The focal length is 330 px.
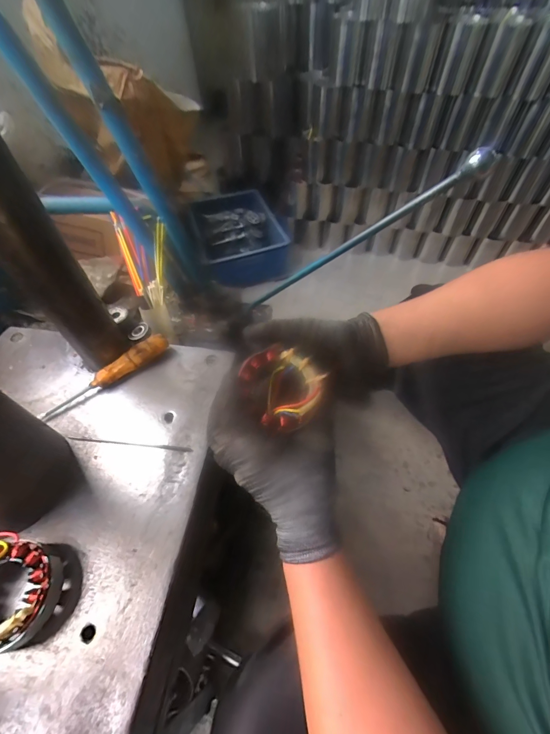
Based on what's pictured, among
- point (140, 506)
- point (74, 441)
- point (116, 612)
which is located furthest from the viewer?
point (74, 441)

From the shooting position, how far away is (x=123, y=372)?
46.9 cm

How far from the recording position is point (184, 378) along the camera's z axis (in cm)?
47.8

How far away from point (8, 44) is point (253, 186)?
1.040m

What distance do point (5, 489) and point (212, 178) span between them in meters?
1.341

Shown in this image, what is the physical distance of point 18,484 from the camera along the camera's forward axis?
347mm

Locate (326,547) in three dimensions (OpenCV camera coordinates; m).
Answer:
(0.046, 0.160, 0.297)

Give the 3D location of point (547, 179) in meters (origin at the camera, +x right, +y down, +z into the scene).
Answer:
(0.782, -0.537, 0.961)

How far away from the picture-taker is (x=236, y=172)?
1.285 metres

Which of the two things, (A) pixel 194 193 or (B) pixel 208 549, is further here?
(A) pixel 194 193

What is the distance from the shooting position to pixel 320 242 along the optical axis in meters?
1.317

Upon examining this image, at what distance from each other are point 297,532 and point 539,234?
4.158ft

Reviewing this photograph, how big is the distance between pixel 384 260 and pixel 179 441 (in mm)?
1149

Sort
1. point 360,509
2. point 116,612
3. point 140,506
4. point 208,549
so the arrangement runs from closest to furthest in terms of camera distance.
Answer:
1. point 116,612
2. point 140,506
3. point 208,549
4. point 360,509

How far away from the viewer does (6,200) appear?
0.298 metres

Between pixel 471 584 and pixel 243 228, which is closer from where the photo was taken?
pixel 471 584

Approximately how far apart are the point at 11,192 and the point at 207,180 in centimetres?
121.0

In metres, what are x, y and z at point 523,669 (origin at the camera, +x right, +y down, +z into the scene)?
(0.191, 0.232, 0.257)

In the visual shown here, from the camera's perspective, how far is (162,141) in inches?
37.99

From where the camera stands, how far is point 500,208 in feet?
3.454

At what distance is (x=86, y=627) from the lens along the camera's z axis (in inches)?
12.51

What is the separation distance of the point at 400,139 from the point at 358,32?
10.62 inches
